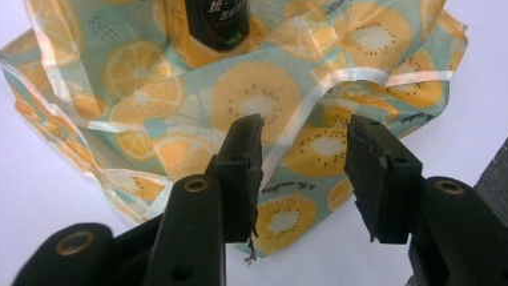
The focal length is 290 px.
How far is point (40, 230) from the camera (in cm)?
18.5
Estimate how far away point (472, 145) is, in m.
0.25
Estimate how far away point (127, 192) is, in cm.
17.8
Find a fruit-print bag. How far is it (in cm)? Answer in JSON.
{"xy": [358, 43], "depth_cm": 16.1}
